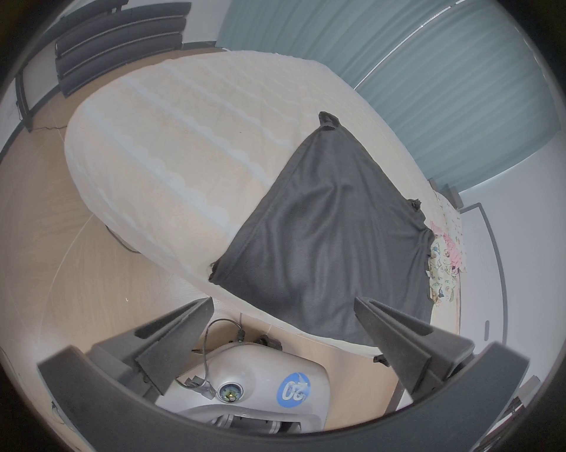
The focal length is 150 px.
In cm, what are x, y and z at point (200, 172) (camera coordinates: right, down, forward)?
(-8.6, -5.6, 14.5)

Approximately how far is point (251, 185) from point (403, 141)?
1.855 meters

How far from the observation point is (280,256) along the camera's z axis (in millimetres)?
157

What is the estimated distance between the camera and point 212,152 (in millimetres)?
158

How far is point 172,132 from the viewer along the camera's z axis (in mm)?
139

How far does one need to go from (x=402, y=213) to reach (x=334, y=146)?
0.906 ft

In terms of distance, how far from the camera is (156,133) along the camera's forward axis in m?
0.129

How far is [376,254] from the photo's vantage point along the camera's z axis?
9.33 inches

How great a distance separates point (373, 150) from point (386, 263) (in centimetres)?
37.2

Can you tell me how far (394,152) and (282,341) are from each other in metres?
0.995

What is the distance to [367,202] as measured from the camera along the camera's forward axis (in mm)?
267

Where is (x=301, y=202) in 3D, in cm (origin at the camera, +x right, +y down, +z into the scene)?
(2.3, -2.8, 18.6)

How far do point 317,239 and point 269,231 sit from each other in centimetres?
6.3

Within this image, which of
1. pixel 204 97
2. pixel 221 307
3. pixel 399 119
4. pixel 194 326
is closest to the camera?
pixel 194 326

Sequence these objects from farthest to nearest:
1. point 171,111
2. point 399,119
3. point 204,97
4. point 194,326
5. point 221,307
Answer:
1. point 399,119
2. point 221,307
3. point 204,97
4. point 171,111
5. point 194,326

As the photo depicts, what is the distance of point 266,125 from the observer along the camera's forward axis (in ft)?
0.705

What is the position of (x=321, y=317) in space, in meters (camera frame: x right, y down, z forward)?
(0.048, 0.113, 0.167)

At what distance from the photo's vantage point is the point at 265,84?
0.851 ft

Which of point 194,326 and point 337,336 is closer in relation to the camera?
point 194,326

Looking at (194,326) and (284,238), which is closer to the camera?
(194,326)

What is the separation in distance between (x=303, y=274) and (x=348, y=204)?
0.462 ft

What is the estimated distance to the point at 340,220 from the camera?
21.5cm
